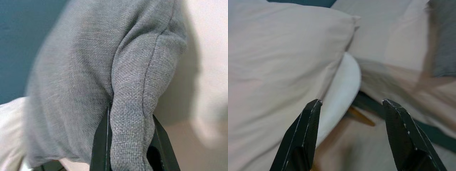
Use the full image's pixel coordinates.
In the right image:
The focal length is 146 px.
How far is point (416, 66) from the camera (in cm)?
36.8
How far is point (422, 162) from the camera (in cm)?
6.7
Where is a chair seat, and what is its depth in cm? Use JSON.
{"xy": [342, 89], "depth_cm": 42.2}
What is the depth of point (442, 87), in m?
0.326
